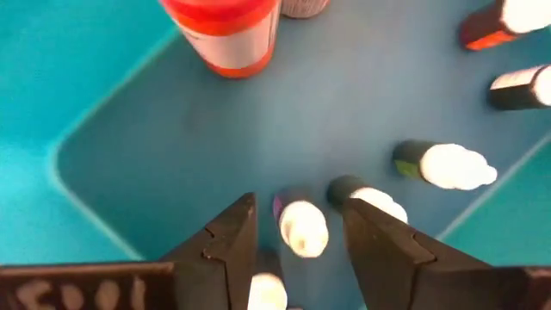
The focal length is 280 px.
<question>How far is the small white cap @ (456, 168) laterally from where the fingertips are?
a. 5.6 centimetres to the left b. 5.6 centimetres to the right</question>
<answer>b</answer>
